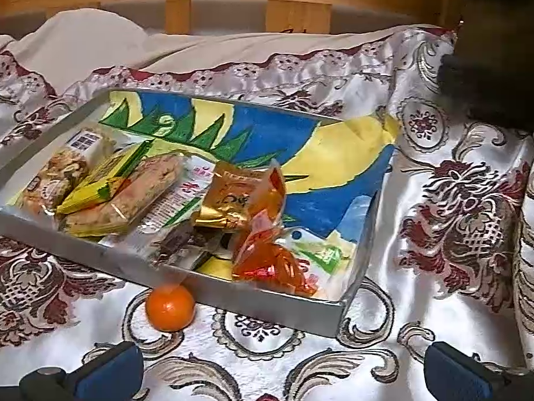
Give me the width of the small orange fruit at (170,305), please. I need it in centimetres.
approximately 3 cm
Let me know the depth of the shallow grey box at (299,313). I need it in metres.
approximately 0.28 m
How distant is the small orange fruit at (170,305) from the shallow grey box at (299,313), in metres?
approximately 0.09 m
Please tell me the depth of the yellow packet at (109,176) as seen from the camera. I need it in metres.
approximately 0.34 m
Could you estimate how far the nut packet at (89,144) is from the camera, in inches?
approximately 15 in
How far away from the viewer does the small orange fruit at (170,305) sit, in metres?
approximately 0.28 m
